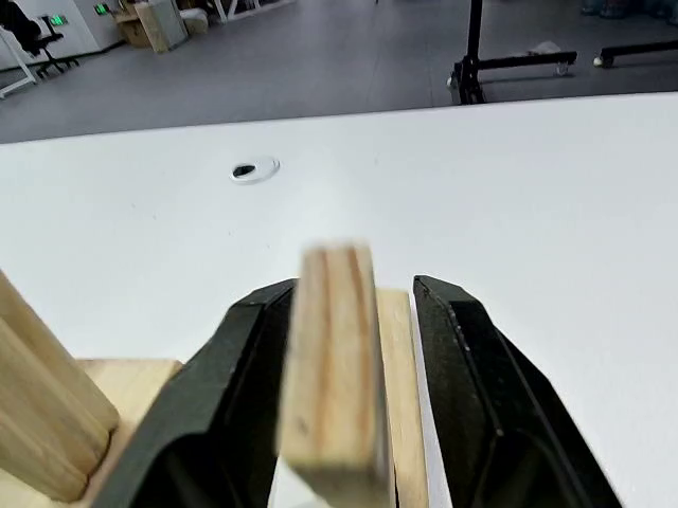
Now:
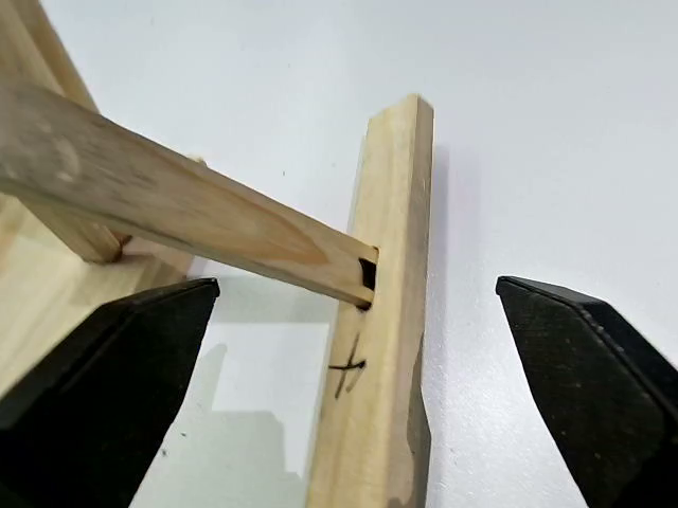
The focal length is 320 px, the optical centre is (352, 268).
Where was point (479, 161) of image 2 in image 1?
hidden
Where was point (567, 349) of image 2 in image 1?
on the gripper
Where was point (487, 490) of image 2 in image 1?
out of view
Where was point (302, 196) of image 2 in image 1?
hidden
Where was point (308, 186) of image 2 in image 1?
hidden
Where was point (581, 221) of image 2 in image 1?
[567, 384]
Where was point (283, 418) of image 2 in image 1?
out of view
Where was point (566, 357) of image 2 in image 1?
on the gripper
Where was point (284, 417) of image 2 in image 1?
out of view
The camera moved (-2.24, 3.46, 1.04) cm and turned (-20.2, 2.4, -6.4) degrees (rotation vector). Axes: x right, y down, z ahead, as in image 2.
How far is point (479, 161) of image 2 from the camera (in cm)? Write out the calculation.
Same point in image 1: hidden, so can't triangulate
Estimated depth ~ 19.1 cm
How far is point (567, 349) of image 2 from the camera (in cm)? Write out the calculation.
Same point in image 1: it moves with the camera, so can't triangulate
Estimated depth ~ 6.8 cm
